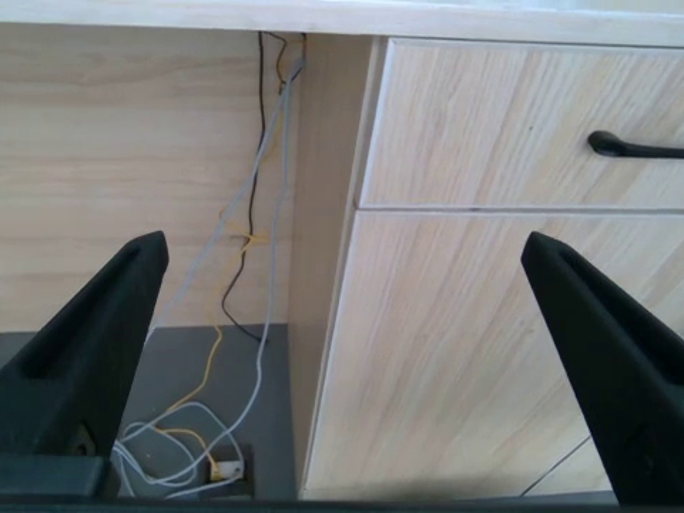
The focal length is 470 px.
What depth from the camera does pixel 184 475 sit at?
936 millimetres

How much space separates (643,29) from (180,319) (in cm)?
108.2

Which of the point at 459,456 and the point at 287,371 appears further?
the point at 287,371

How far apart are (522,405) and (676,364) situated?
2.088ft

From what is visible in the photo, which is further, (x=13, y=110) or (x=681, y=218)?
(x=13, y=110)

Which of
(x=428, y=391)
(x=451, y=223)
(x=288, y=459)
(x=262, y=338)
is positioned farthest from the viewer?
(x=262, y=338)

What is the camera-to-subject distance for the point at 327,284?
1.601ft

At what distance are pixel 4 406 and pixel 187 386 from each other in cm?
106.5

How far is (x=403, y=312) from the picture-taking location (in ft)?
1.590

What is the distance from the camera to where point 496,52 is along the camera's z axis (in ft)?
0.952

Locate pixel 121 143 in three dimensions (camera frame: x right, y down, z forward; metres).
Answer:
(-0.381, -0.193, 0.789)

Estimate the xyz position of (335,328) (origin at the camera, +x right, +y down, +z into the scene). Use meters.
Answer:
(-0.008, 0.078, 0.494)

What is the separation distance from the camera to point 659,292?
499mm

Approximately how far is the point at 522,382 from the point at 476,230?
1.022ft

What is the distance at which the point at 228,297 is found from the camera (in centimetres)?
110.0

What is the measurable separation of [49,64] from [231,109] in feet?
0.909

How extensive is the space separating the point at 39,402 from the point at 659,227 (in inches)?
18.86

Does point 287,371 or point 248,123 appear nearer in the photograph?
point 248,123

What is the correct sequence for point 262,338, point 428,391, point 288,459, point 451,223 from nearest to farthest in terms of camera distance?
point 451,223, point 428,391, point 288,459, point 262,338

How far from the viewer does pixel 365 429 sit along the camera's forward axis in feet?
2.144

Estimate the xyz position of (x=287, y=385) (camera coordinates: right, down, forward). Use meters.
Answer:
(-0.130, 0.305, 1.076)

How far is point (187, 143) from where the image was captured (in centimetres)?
80.1

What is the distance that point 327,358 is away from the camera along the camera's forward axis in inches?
20.94
